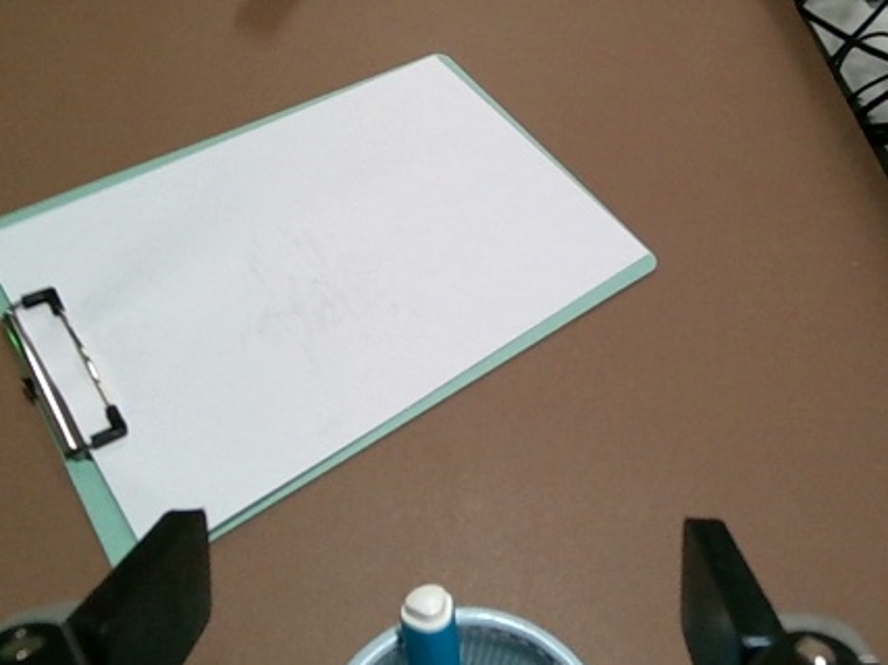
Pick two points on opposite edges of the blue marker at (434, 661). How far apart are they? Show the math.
Real size ≈ 1.5 cm
Endpoints: (408, 664), (460, 659)
Size in pixels = sqrt((460 - 408)^2 + (664 - 659)^2) = 52 px
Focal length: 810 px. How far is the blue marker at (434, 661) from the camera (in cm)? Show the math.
Depth = focal length * real size / size in pixels = 810 * 1.5 / 52 = 23.4 cm
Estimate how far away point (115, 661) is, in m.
0.114
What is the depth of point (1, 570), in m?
0.323
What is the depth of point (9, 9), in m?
0.542
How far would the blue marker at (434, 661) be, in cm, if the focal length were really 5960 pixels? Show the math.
Depth = focal length * real size / size in pixels = 5960 * 1.5 / 52 = 171.9 cm
